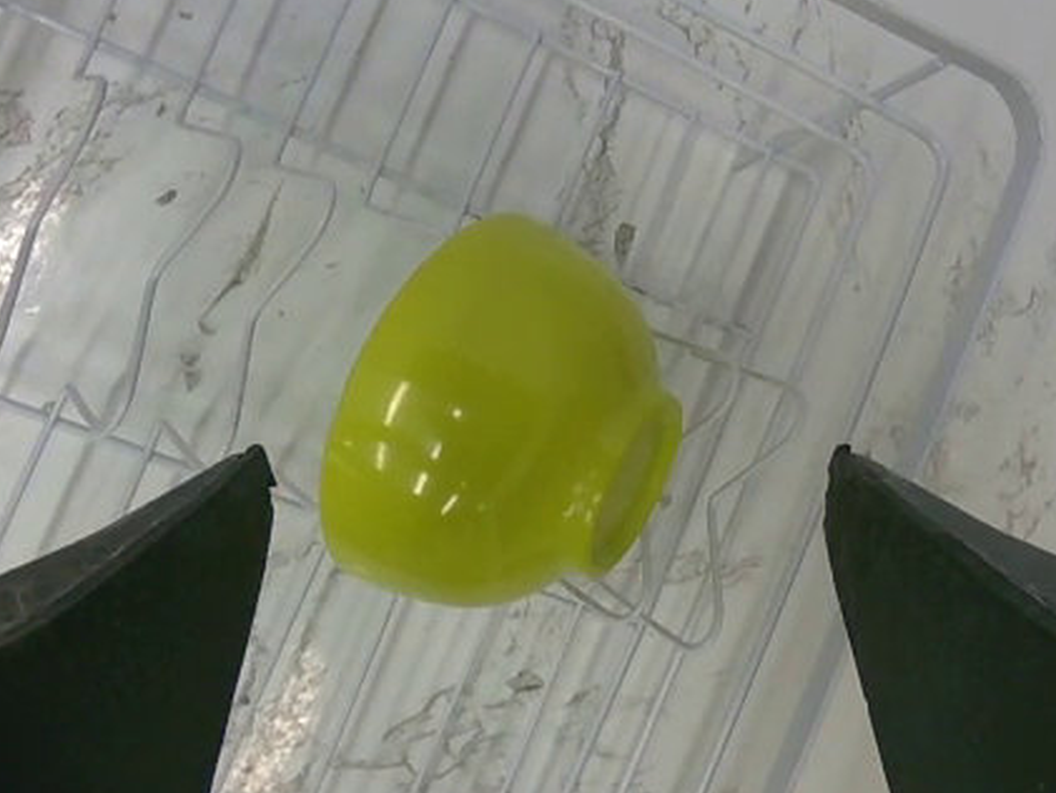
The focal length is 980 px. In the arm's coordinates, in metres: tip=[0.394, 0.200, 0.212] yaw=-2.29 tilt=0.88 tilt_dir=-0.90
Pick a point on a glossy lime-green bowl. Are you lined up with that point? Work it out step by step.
Glossy lime-green bowl: pixel (487, 417)
Going straight down, the gripper lands at: (473, 432)
Offset right in the picture ≈ 0.003 m
Offset up in the picture ≈ 0.004 m
Picture right, in the arm's axes = (cos(yaw), sin(yaw)) = (cos(-2.29), sin(-2.29)) = (-0.659, -0.752)
Picture up, in the arm's axes = (-sin(yaw), cos(yaw)) = (0.752, -0.659)
Move = offset right × picture right + offset up × picture up = 0.003 × (-0.659, -0.752) + 0.004 × (0.752, -0.659) = (0.001, -0.005) m
New position = tip + move = (0.394, 0.200) + (0.001, -0.005) = (0.395, 0.195) m
Distance to move = √(0.001² + (-0.005)²) = 0.005 m
Lined up (within 0.02 m)? 0.005 < 0.02, so yes
